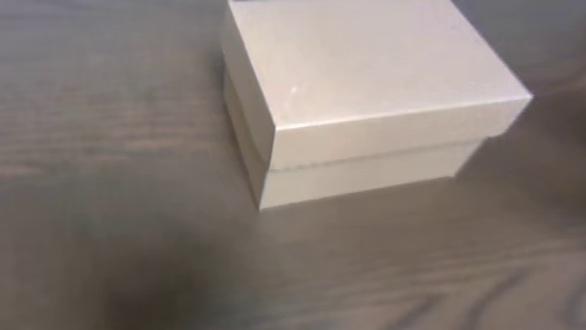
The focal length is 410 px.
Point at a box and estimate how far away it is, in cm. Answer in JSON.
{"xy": [371, 89], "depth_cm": 27.0}
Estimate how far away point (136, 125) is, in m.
0.366
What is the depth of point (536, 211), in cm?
36.4
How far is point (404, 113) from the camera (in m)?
0.267
